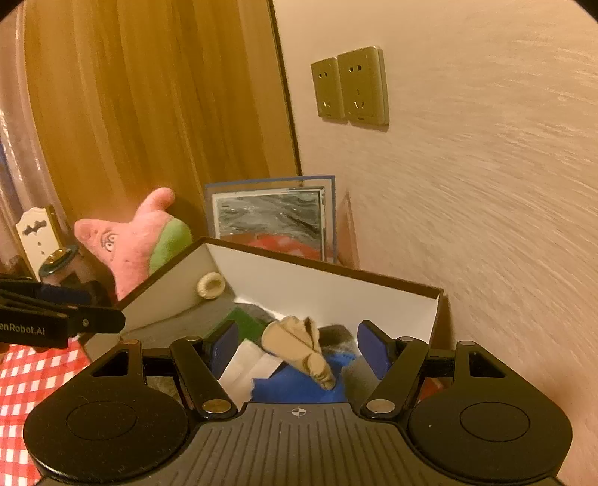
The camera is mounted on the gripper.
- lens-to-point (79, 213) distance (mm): 420
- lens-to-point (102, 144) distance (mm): 383
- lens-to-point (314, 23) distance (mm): 277
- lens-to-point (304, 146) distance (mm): 488
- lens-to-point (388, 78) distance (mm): 212
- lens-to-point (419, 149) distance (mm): 215
